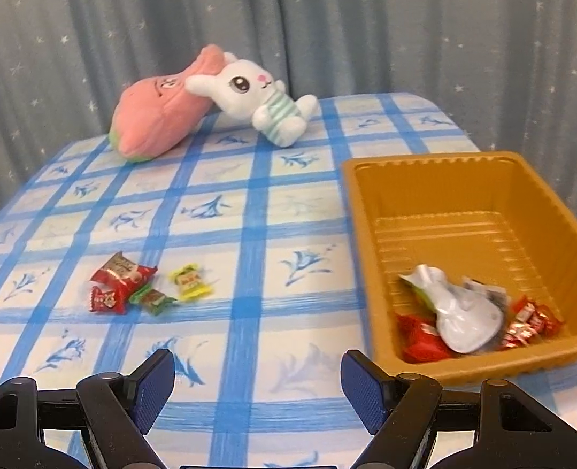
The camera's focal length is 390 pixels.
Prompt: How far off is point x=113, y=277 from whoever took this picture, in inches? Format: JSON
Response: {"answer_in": 14.9}

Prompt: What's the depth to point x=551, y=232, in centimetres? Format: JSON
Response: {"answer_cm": 32.8}

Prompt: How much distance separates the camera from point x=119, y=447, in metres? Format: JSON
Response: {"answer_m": 0.058}

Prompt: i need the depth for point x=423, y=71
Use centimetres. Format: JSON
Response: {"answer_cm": 81.3}

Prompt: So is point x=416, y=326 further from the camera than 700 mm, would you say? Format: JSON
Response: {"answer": false}

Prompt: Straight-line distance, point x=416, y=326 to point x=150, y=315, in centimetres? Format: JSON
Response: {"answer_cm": 24.2}

